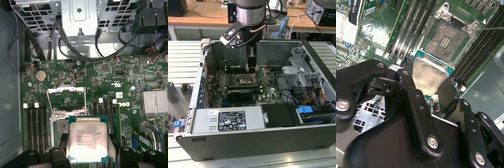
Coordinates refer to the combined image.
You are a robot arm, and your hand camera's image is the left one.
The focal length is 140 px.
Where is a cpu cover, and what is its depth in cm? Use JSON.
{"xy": [73, 89], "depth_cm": 25.8}
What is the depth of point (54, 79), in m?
0.265
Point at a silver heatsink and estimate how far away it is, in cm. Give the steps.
Pixel: (155, 101)
Opposite edges: (154, 90), (155, 113)
Span in pixels = sqrt((155 - 154)^2 + (113 - 90)^2) = 23 px
Actual span: about 4.1 cm
Depth = focal length * actual span / span in pixels = 140 * 4.1 / 23 = 25.0 cm
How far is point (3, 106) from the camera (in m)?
0.206
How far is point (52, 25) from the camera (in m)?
0.259
